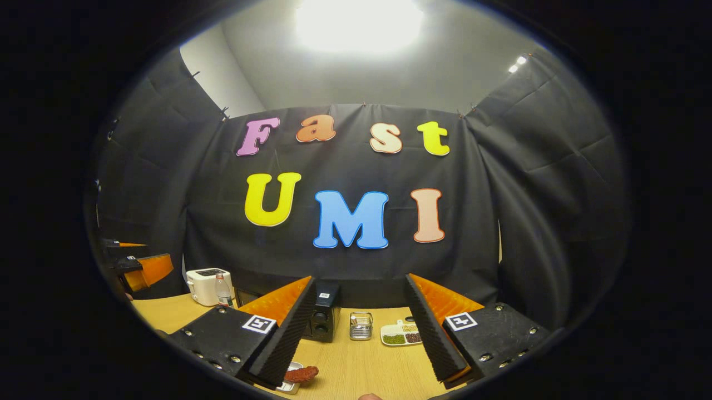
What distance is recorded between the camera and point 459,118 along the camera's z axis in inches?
41.80

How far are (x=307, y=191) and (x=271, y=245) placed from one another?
0.359 metres

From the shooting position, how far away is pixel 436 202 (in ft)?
2.746

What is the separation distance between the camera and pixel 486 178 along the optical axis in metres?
0.838

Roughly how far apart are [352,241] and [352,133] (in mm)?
699

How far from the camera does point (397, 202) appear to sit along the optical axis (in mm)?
838

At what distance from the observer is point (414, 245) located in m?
0.778

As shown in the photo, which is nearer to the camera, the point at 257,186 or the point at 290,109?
the point at 257,186

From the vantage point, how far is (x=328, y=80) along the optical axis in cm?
172.2

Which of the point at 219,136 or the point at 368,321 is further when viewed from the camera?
the point at 219,136

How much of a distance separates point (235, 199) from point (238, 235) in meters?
0.226

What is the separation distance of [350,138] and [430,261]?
86.1 cm

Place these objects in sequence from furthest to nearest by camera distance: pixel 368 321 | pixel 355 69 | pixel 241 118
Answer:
pixel 355 69 > pixel 241 118 > pixel 368 321

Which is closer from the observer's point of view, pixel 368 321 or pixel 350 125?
pixel 368 321

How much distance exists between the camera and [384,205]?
2.741 ft

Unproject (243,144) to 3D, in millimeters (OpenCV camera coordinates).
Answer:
(-723, -423, 902)

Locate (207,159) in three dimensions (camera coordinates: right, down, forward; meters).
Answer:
(-0.959, -0.319, 0.804)

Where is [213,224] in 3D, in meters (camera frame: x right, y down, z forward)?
(-0.824, 0.132, 0.766)

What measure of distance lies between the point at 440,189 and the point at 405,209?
23.5 cm

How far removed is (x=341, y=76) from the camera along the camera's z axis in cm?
165.4

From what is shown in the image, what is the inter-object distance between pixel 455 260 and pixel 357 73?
230.3cm

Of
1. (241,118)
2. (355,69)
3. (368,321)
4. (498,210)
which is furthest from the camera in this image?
(355,69)

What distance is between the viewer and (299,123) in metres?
1.032
